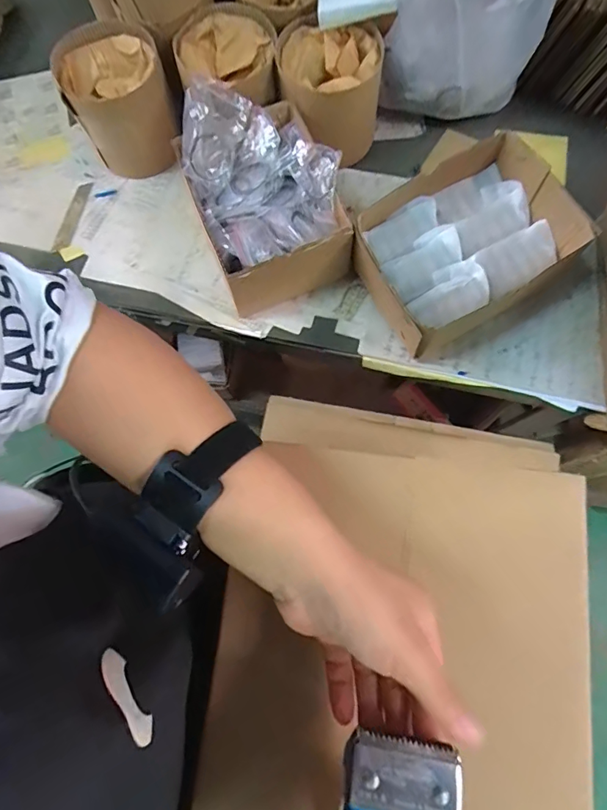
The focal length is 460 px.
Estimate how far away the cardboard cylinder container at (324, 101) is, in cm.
55.1
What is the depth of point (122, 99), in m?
0.519
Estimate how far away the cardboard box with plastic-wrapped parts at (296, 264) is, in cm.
52.1
